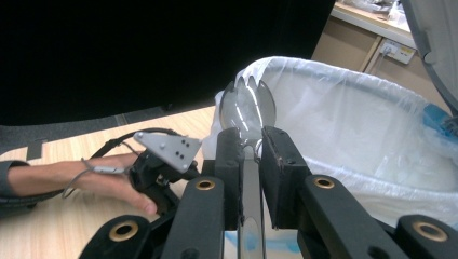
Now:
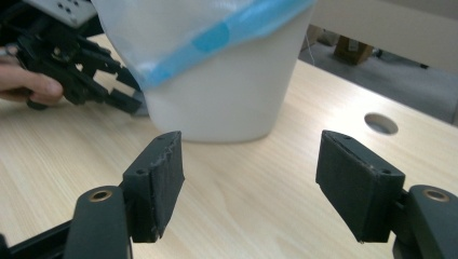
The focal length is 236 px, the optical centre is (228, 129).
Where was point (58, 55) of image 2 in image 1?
[160, 180]
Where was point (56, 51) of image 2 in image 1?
[160, 177]
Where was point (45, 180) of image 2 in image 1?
out of view
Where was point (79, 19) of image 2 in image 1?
[188, 162]
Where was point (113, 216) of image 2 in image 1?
on the gripper
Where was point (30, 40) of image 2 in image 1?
[144, 166]
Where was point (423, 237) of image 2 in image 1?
on the gripper
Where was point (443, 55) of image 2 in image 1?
out of view
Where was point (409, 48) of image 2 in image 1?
out of view
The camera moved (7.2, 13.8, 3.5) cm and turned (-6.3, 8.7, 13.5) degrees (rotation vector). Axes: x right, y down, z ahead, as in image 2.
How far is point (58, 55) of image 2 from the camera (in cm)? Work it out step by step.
Same point in image 1: (160, 180)
Lens distortion: small
With the camera's turn undone = (160, 180) rotated by (6.3, -8.7, -13.5) degrees = (133, 175)
Disparity in y = 175 − 55 = 120 px
Pixels from centre = 175 − 129 = 46 px
Depth = (focal length × move down − pixels from centre × move ahead) / disparity = (236 × 13.8 − 46 × 3.5) / 120 = (3256.8 − 161) / 120 = 3095.8 / 120 = 25.8 cm
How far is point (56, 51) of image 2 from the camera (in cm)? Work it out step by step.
Same point in image 1: (160, 177)
Lens distortion: small
With the camera's turn undone = (160, 177) rotated by (6.3, -8.7, -13.5) degrees = (132, 172)
Disparity in y = 172 − 51 = 121 px
Pixels from centre = 172 − 129 = 43 px
Depth = (focal length × move down − pixels from centre × move ahead) / disparity = (236 × 13.8 − 43 × 3.5) / 121 = (3256.8 − 150.5) / 121 = 3106.3 / 121 = 25.7 cm
